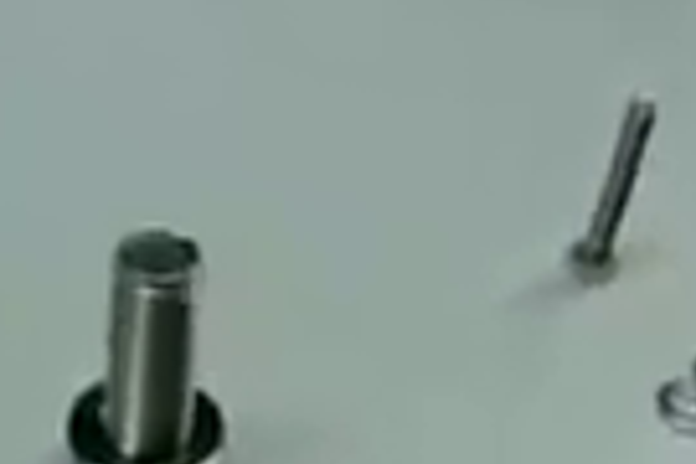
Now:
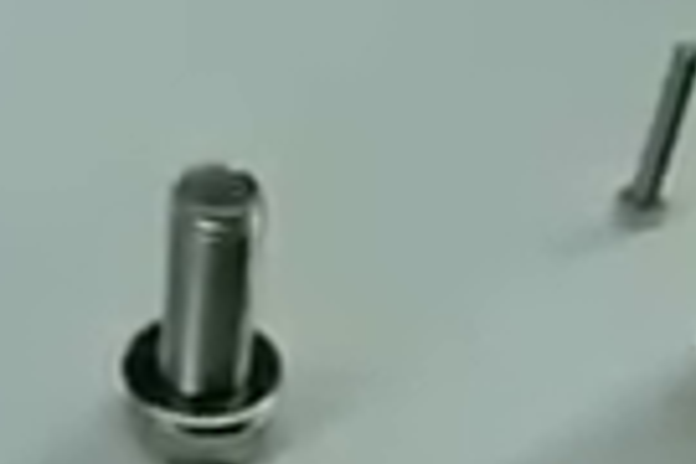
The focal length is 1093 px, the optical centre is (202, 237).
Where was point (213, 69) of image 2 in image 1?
[171, 121]
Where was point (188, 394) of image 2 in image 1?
[130, 455]
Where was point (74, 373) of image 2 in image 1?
[21, 432]
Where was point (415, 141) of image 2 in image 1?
[369, 196]
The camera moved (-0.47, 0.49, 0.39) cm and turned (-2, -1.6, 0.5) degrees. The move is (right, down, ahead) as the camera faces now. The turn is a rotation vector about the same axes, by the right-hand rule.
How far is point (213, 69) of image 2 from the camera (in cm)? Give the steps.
In image 1: (171, 121)
Lens distortion: small
With the camera's turn undone = (171, 121) rotated by (2, 1.6, -0.5) degrees = (200, 82)
Parallax in x = 200 - 213 = -13 px
Pixels from centre = 200 - 202 = -2 px
Depth = (focal length * move right - pixels from centre * move ahead) / parallax = (1093 * (-0.47) - (-2) * 0.39) / (-13) = (-513.71 - (-0.78)) / (-13) = -512.93 / (-13) = 39.5 cm
